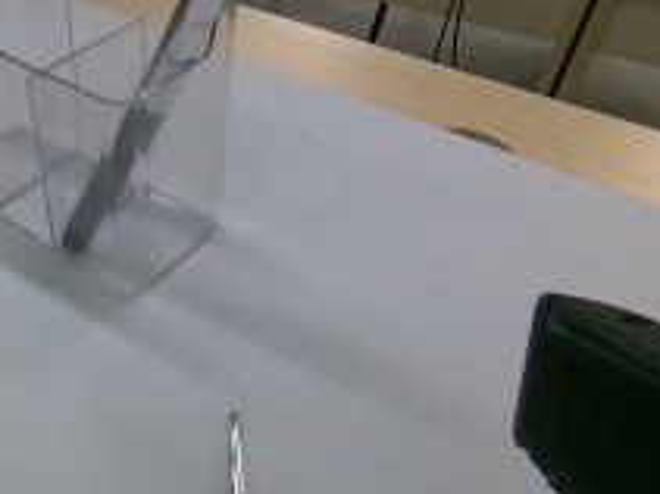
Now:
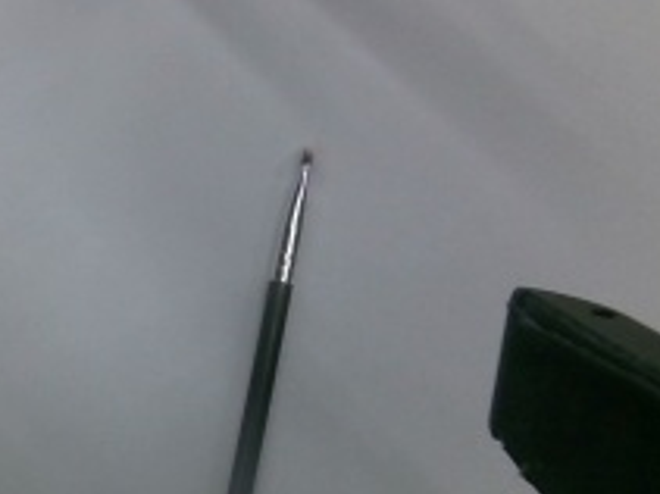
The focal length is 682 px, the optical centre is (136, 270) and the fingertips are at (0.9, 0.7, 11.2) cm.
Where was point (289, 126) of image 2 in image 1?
[213, 399]
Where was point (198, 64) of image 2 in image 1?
[135, 370]
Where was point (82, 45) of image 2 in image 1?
[44, 371]
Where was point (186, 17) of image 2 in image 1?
[120, 343]
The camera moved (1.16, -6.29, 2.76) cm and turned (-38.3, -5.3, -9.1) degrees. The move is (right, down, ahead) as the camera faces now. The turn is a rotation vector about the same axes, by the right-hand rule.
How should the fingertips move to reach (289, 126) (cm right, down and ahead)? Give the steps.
In image 1: (213, 399)
Lens distortion: small
With the camera's turn undone = (213, 399) rotated by (38.3, 5.3, 9.1) degrees = (308, -67)
Shift in y = -67 - 126 = -193 px
Pixels from centre = -67 - 270 = -337 px
Depth = (focal length · move down - pixels from centre · move ahead) / shift = (682 · (-6.29) - (-337) · 2.76) / (-193) = (-4289.78 - (-930.12)) / (-193) = -3359.66 / (-193) = 17.4 cm
Right of the camera = (x - centre x) · depth / focal length = (289 - 136) · 17.4 / 682 = 3.9 cm
Down from the camera = (y - centre y) · depth / focal length = (126 - 270) · 17.4 / 682 = -3.7 cm
From the fingertips = (right, down, depth) - fingertips = (3.9, -3.7, 17.4) - (0.9, 0.7, 11.2) = (3.0, -4.4, 6.2) cm
Between the fingers? no
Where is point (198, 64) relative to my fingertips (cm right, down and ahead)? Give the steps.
In image 1: (135, 370)
Lens distortion: small
With the camera's turn undone = (135, 370) rotated by (38.3, 5.3, 9.1) degrees = (228, -118)
Shift in y = -118 - 64 = -182 px
Pixels from centre = -118 - 270 = -388 px
Depth = (focal length · move down - pixels from centre · move ahead) / shift = (682 · (-6.29) - (-388) · 2.76) / (-182) = (-4289.78 - (-1070.88)) / (-182) = -3218.9 / (-182) = 17.7 cm
Right of the camera = (x - centre x) · depth / focal length = (198 - 136) · 17.7 / 682 = 1.6 cm
Down from the camera = (y - centre y) · depth / focal length = (64 - 270) · 17.7 / 682 = -5.3 cm
From the fingertips = (right, down, depth) - fingertips = (1.6, -5.3, 17.7) - (0.9, 0.7, 11.2) = (0.7, -6.0, 6.5) cm
Between the fingers? no
